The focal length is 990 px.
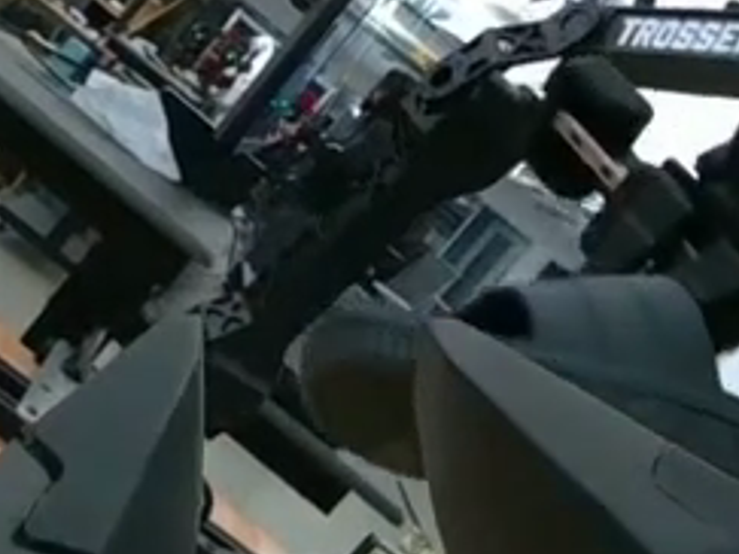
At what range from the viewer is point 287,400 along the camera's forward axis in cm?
106.5

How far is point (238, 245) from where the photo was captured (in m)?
1.169

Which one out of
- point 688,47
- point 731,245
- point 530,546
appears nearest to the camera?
point 530,546

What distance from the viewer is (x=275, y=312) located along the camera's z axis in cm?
67.4

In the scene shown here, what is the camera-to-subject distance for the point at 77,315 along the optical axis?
1032mm

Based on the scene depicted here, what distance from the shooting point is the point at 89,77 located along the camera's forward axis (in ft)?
4.094

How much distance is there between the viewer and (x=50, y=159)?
1019 mm

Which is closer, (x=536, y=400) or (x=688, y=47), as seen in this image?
(x=536, y=400)

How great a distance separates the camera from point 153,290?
1.028 m

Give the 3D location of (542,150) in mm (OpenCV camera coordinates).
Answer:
(79, -59, 471)

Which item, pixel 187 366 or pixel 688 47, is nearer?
pixel 187 366

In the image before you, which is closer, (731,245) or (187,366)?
(187,366)

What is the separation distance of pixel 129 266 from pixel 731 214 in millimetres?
729

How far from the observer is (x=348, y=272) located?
670mm

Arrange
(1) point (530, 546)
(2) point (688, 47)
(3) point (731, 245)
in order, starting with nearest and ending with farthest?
(1) point (530, 546)
(3) point (731, 245)
(2) point (688, 47)

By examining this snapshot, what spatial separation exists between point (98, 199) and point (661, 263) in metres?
0.736

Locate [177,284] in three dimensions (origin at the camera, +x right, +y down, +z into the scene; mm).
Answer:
(-203, 8, 1027)

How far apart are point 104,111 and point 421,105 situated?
68.6 cm

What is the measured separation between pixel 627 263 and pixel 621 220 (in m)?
0.018

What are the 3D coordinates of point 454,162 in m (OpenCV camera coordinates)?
(0.052, -0.073, 0.637)

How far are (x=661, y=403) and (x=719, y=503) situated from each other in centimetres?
29.9

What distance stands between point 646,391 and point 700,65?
0.809 feet

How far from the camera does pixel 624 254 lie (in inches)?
15.89
